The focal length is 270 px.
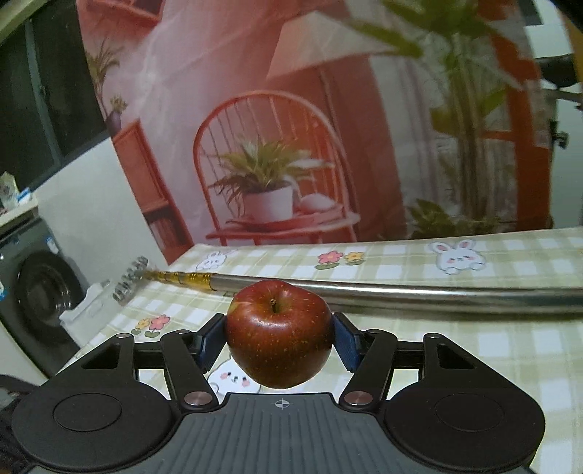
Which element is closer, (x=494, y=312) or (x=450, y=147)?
(x=494, y=312)

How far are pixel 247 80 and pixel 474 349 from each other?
2.110 feet

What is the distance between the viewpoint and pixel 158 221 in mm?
889

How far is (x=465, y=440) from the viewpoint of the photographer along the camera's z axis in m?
0.04

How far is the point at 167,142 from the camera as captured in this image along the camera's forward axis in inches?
27.54

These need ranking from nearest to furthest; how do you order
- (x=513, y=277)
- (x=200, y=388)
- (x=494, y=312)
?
1. (x=200, y=388)
2. (x=494, y=312)
3. (x=513, y=277)

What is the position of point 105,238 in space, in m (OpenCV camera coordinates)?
(-0.957, -0.091, 1.281)

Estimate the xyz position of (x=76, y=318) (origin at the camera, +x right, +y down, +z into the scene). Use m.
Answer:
(-0.898, 0.279, 0.943)

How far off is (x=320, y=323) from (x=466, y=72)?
1.852 feet

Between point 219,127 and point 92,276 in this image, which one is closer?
point 219,127

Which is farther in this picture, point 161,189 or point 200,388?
point 161,189

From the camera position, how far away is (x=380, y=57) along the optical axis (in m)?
0.41

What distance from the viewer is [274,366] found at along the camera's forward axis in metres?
0.12

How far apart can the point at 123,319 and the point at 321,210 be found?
50.9cm

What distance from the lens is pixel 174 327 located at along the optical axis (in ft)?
1.30

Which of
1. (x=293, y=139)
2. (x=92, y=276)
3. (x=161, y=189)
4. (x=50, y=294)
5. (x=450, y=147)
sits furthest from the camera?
(x=92, y=276)

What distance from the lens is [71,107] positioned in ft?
4.20

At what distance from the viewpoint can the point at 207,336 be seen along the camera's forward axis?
109 millimetres

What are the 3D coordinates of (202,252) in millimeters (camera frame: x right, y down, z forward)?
(-187, -6, 646)

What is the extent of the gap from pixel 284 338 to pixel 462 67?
581 mm

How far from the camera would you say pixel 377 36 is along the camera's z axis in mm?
380

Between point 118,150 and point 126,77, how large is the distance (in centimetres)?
26.3

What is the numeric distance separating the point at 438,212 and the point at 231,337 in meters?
0.57
